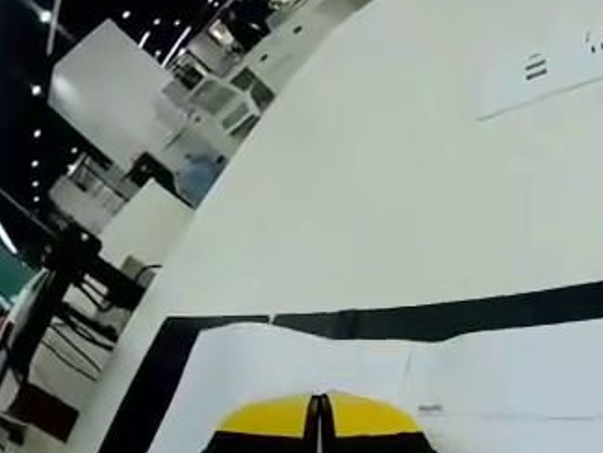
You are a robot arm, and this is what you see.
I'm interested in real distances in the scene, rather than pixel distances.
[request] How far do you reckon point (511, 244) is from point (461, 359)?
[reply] ~4.6 centimeters
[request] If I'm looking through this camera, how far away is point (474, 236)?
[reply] ~13.6 centimeters
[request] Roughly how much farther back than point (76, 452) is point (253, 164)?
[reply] ~15.9 centimeters
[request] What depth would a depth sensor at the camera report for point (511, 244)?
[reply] ~12.0 centimeters
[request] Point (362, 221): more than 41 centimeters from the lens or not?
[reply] no
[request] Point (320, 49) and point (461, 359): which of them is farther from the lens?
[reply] point (320, 49)
